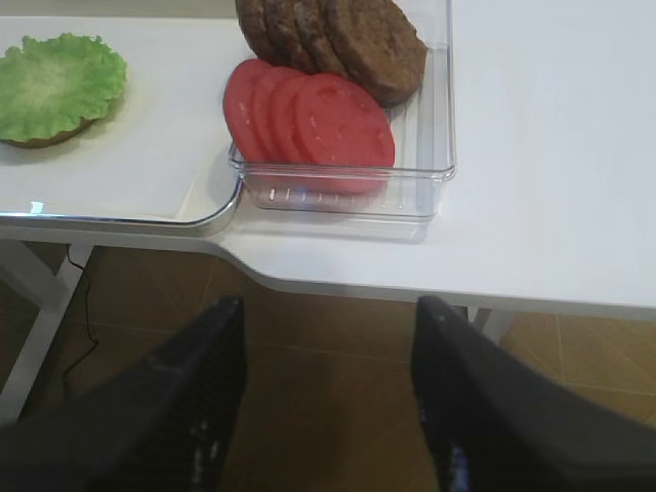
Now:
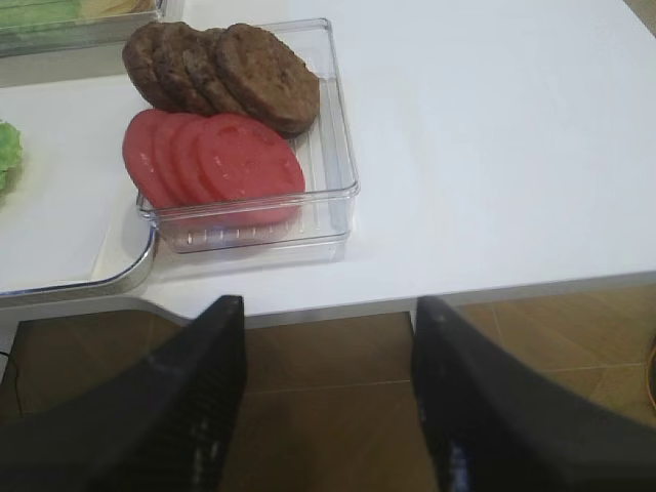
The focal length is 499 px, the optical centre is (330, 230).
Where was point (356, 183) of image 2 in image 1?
[452, 168]
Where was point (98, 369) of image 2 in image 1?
[161, 297]
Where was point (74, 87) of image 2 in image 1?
[182, 26]
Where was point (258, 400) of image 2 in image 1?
[303, 356]
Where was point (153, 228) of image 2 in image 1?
[240, 179]
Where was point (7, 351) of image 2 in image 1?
[83, 265]
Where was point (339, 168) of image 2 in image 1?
[433, 147]
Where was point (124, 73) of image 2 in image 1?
[235, 18]
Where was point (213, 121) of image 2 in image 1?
[314, 80]
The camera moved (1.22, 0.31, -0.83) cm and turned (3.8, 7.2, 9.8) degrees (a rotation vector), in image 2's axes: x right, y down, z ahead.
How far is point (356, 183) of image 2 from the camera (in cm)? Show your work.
In image 1: (452, 168)
Lens distortion: small
Without the rotation = (452, 168) rotated by (-3.8, -7.2, -9.8) degrees = (378, 188)
Parallax in x = 378 − 356 = 22 px
Pixels from centre = 378 − 330 = 48 px
Depth = (focal length × move right − pixels from centre × move ahead) ÷ parallax = (499 × 1.22 − 48 × (-0.83)) ÷ 22 = (608.78 − (-39.84)) ÷ 22 = 648.62 ÷ 22 = 29.5 cm
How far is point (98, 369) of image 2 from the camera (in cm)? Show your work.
In image 1: (161, 297)
Lens distortion: small
Without the rotation = (161, 297) rotated by (-3.8, -7.2, -9.8) degrees = (103, 371)
Parallax in x = 103 − 98 = 5 px, too small to triangulate
Depth by eye ≈ 113.2 cm
